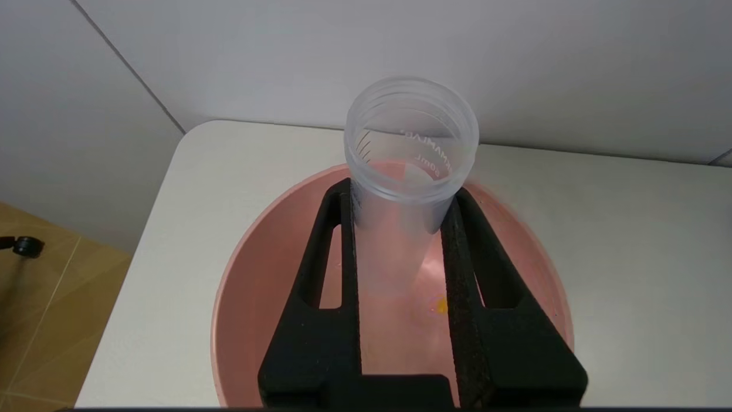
(1) how far is it the surface at <339, 60> to the surface at <589, 293>
(A) 10.4 cm
(B) 20.6 cm
Solution: B
(2) how far is it the surface at <56, 279> to the surface at <177, 300>
(A) 221.6 cm
(B) 856.3 cm
(C) 112.7 cm
(D) 435.6 cm
Solution: C
(3) how far is it the surface at <669, 90> to the surface at <84, 88>
(A) 38.5 cm
(B) 80.6 cm
(C) 18.4 cm
(D) 8.8 cm
Solution: A
(4) From the camera's point of view, how much farther is the surface at <84, 88> than the surface at <589, 293>?
(A) 4.7 cm
(B) 3.4 cm
Solution: A
(5) What's the camera depth reading for the surface at <669, 90>?
(A) 129.6 cm
(B) 70.5 cm
(C) 20.9 cm
(D) 38.4 cm
Solution: C
(6) So how far away from us is the surface at <177, 300> in this picture?
(A) 24.1 cm
(B) 12.3 cm
Solution: A
